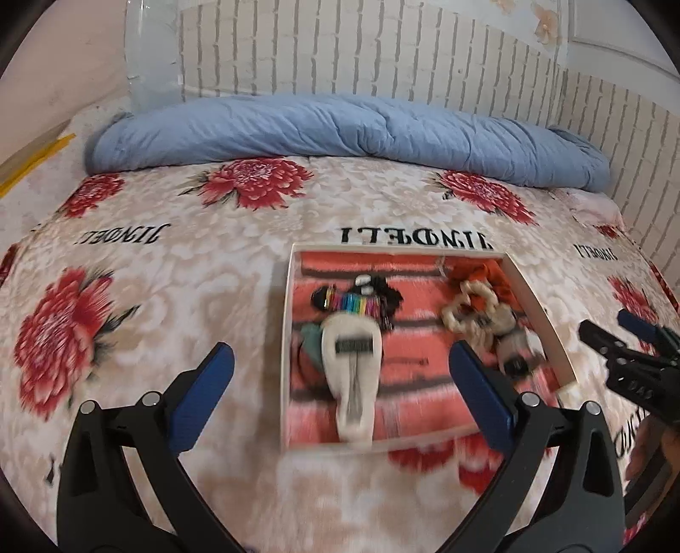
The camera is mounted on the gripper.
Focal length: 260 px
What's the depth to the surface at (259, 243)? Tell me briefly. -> About 36.8 cm from the camera.
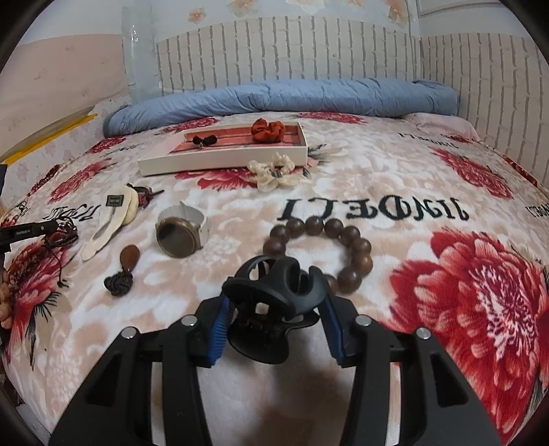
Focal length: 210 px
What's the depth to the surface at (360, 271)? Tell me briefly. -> About 14.5 cm from the camera.
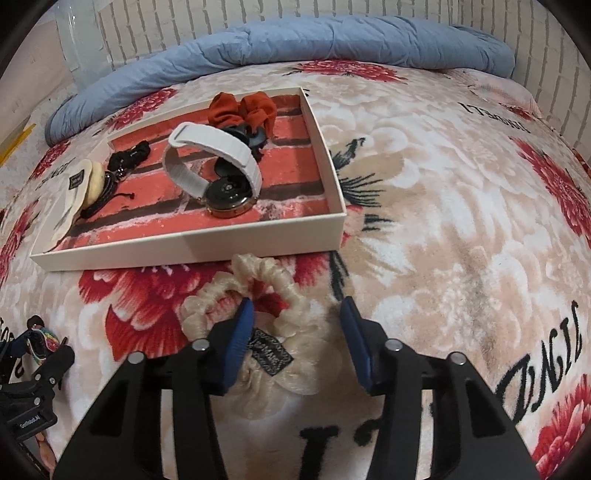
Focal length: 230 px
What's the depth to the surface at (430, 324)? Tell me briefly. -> About 11.1 cm from the camera.
